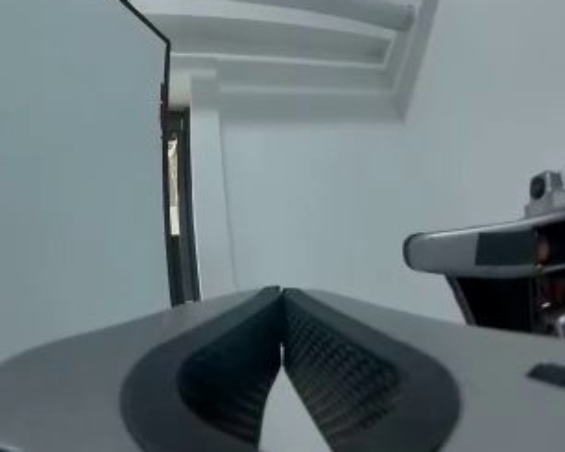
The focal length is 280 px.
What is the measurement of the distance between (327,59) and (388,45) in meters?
0.376

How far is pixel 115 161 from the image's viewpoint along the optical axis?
48.8 cm

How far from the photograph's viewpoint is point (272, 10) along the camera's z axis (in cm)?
94.1

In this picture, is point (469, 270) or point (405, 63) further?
point (405, 63)

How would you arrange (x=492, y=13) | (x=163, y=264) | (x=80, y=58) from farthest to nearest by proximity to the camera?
(x=492, y=13) → (x=163, y=264) → (x=80, y=58)

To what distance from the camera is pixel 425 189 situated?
47.89 inches

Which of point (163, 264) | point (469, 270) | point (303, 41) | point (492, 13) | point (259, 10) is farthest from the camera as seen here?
point (303, 41)

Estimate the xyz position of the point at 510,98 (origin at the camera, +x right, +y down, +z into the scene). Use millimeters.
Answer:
(794, -388, 729)

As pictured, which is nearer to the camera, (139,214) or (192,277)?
(139,214)

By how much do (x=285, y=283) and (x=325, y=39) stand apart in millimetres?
1116

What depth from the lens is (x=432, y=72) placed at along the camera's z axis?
1.021 metres

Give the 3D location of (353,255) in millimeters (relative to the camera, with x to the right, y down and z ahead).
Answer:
(278, 121, 1108)

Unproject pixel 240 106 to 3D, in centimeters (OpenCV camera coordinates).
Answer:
(-17.1, -47.9, 104.0)

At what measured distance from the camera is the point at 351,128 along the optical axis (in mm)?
1181

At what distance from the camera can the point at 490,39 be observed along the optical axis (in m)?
0.720

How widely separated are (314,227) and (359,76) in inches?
32.20

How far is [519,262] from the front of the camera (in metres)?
0.130

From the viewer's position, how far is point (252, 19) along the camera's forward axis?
0.951 meters

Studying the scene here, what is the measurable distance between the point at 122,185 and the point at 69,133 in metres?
0.146

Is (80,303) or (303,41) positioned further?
(303,41)

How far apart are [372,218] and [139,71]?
3.272 feet

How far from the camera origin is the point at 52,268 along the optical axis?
0.356m

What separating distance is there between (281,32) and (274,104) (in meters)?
0.357
